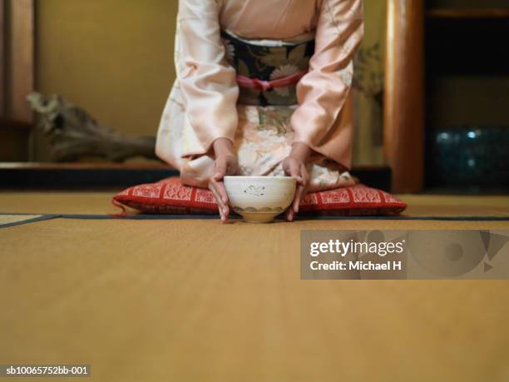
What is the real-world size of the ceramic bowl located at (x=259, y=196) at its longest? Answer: 0.11 m
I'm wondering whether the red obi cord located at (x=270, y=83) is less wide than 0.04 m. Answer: Yes
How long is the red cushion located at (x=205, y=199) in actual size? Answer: 0.55 m
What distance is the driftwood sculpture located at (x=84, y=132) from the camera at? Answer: 2.52 m
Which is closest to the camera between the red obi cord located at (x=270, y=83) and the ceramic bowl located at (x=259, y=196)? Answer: The ceramic bowl
